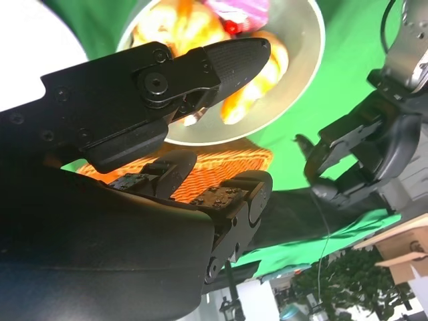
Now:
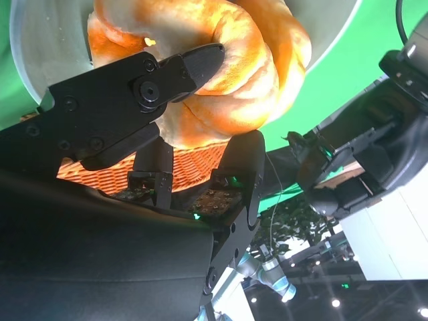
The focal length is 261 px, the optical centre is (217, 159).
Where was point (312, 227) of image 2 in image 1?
[381, 296]
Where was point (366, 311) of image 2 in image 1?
out of view
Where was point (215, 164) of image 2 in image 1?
hidden
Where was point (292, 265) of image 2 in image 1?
out of view
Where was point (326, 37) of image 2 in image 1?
[312, 66]
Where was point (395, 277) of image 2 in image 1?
out of view
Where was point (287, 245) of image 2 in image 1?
[349, 315]
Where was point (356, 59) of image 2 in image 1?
hidden
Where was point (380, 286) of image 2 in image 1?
out of view
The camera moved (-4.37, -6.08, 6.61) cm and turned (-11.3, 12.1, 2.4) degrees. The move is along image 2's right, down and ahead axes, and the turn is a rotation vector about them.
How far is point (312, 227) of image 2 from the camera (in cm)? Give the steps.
Match in image 1: (381, 296)
Lens distortion: small
Without the rotation = (381, 296) rotated by (11.3, -12.1, -2.4) degrees = (307, 222)
Parallax in x = 307 - 312 = -5 px, too small to triangulate
Depth by eye ≈ 438.1 cm
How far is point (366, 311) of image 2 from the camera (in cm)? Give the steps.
Match in image 1: out of view, so can't triangulate
Depth by eye ≈ 413.4 cm
